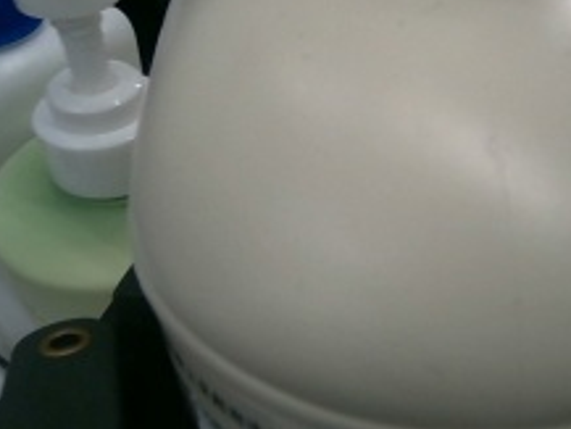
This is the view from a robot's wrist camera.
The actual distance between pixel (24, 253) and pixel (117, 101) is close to 4.8 cm.
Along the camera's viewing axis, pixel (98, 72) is 15.5 cm out.
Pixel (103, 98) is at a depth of 15.5 cm.
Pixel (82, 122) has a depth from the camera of 15.4 cm.
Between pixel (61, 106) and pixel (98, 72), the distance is 1.3 cm.
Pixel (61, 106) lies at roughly 15.5 cm from the camera.
